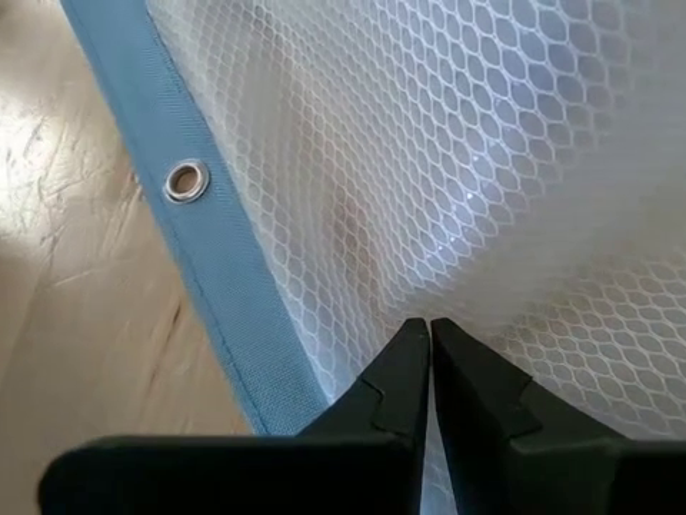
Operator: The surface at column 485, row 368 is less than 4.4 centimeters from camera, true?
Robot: no
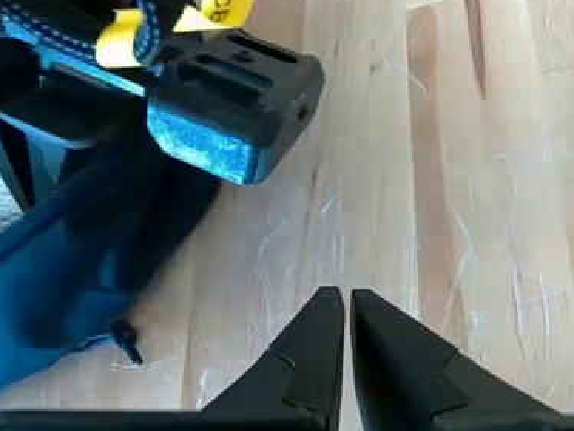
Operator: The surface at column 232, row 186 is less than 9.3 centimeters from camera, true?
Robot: no
